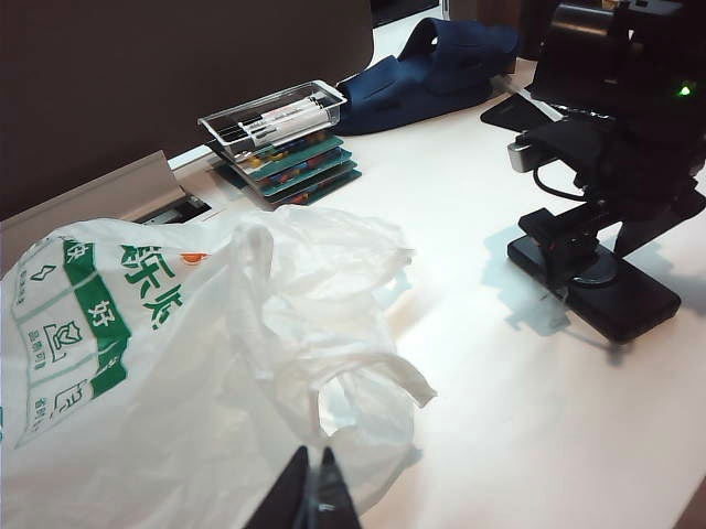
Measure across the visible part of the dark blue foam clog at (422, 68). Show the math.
True span ≈ 13.2 cm
Endpoints: (412, 31), (436, 116)
Apparent span = √((436 - 412)² + (116 - 31)²) = 88 px
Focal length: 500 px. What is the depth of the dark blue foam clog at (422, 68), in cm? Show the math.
Depth = focal length · true span / apparent span = 500 · 13.2 / 88 = 75.0 cm
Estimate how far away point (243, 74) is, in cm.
72.1
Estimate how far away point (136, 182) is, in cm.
65.1
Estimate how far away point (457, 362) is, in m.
0.411
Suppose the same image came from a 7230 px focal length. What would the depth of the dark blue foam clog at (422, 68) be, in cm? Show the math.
Depth = focal length · true span / apparent span = 7230 · 13.2 / 88 = 1084.5 cm
